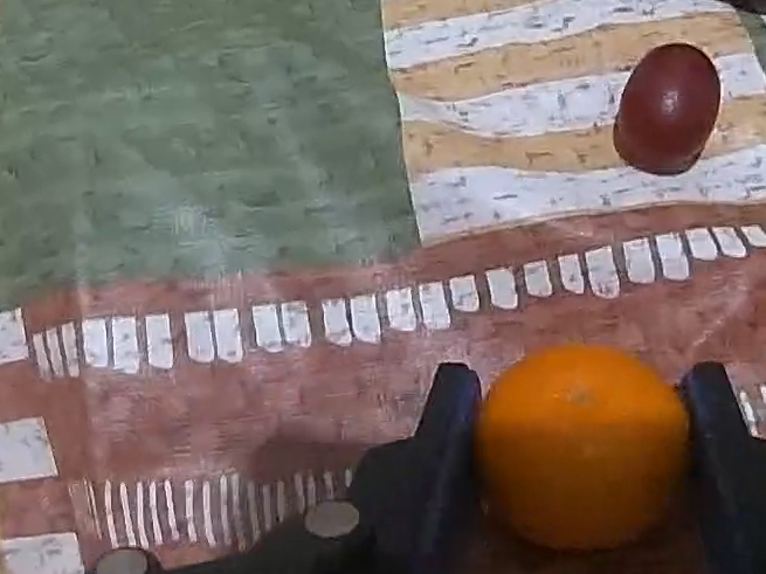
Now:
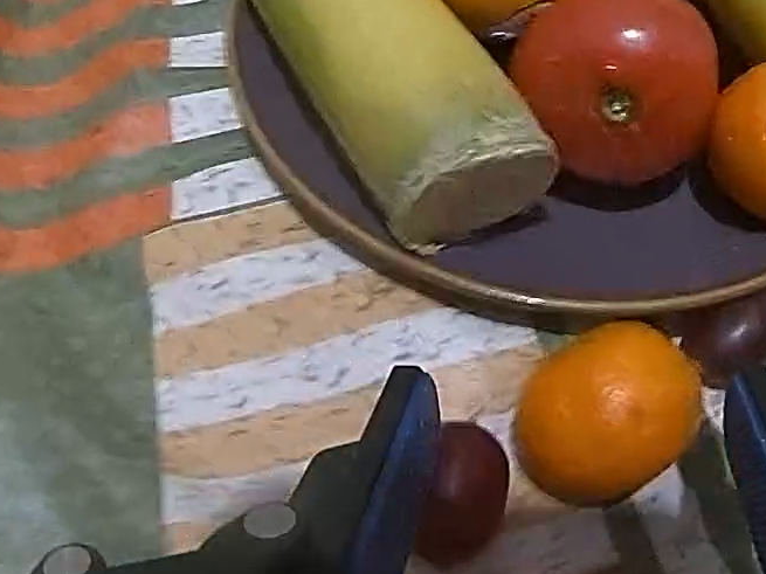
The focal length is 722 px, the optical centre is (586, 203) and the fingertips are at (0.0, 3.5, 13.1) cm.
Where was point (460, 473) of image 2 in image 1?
[680, 87]
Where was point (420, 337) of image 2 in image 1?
out of view
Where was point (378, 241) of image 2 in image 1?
out of view
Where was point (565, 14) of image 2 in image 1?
out of view
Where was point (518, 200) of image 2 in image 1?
out of view
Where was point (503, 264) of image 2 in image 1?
out of view
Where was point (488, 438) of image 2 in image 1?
[705, 60]
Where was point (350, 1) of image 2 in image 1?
out of view
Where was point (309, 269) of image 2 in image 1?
out of view
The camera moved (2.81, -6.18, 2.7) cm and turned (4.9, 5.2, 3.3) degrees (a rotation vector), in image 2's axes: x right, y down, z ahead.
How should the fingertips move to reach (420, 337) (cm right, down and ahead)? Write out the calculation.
Match in image 1: out of view, so can't triangulate
Depth ≈ 14.3 cm
Right of the camera = (x - centre x) * depth / focal length = (420 - 586) * 14.3 / 722 = -3.3 cm
Down from the camera = (y - centre y) * depth / focal length = (337 - 203) * 14.3 / 722 = 2.7 cm
Offset = (right, down, depth) - fingertips = (-3.3, 2.7, 14.3) - (0.0, 3.5, 13.1) = (-3.3, -0.8, 1.2) cm
Between the fingers? maybe
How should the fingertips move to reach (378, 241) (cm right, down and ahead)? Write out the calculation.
Match in image 1: out of view, so can't triangulate
Depth ≈ 14.1 cm
Right of the camera = (x - centre x) * depth / focal length = (378 - 586) * 14.1 / 722 = -4.1 cm
Down from the camera = (y - centre y) * depth / focal length = (241 - 203) * 14.1 / 722 = 0.7 cm
Offset = (right, down, depth) - fingertips = (-4.1, 0.7, 14.1) - (0.0, 3.5, 13.1) = (-4.1, -2.8, 1.0) cm
Between the fingers? no
